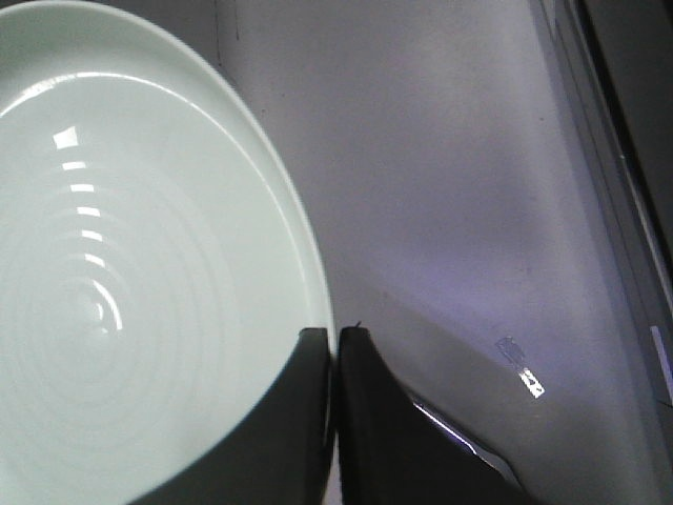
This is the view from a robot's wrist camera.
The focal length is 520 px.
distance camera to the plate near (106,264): 0.15 m.
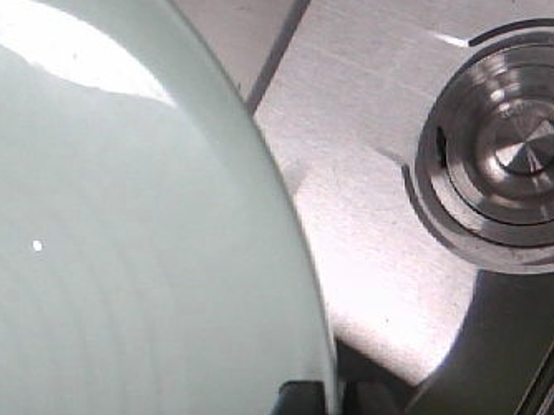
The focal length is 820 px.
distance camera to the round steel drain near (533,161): 0.41 m.
